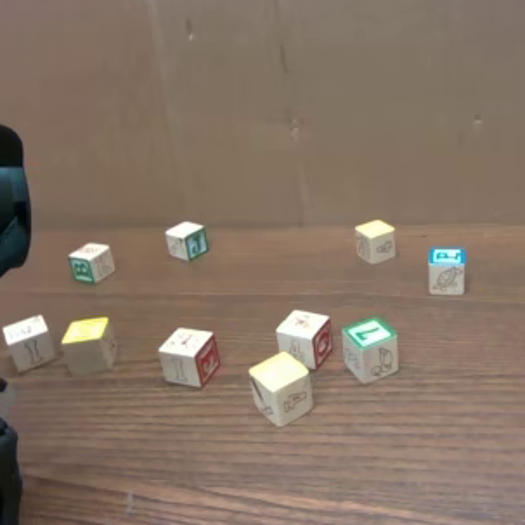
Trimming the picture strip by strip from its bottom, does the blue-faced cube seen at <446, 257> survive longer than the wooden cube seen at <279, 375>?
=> Yes.
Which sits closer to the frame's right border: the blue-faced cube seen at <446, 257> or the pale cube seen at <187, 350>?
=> The blue-faced cube.
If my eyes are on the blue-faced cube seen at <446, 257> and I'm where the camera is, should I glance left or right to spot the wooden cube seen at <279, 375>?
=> Left.
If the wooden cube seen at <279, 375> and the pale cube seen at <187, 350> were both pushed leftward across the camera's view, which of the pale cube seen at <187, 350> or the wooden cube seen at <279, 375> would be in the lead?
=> The pale cube.
